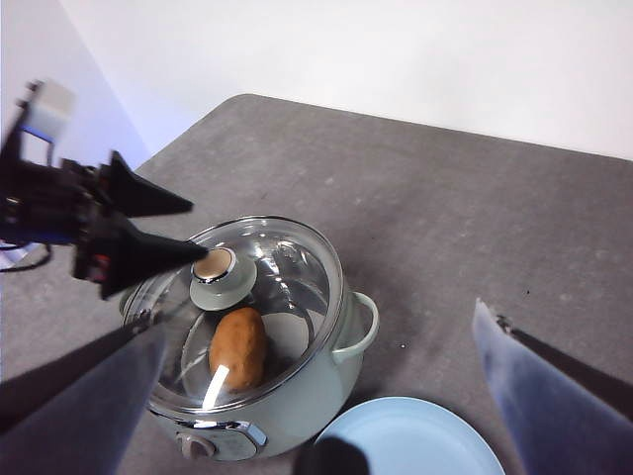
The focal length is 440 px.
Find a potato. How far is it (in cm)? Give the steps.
Location: (238, 341)
Opposite edges: (210, 347), (265, 351)
Apparent size = √((265 − 210)² + (351 − 347)²) = 55 px
Real size ≈ 5.9 cm
Depth = focal length × real size / apparent size = 440 × 5.9 / 55 = 47.2 cm
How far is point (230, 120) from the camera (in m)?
1.011
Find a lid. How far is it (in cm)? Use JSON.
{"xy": [264, 289], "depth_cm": 58.2}
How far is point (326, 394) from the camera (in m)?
0.446
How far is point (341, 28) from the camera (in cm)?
80.3
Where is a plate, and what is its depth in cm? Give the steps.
Location: (403, 434)
Opposite edges: (319, 435), (480, 435)
Apparent size = 480 − 319 = 161 px
Real size ≈ 15.9 cm
Depth = focal length × real size / apparent size = 440 × 15.9 / 161 = 43.5 cm
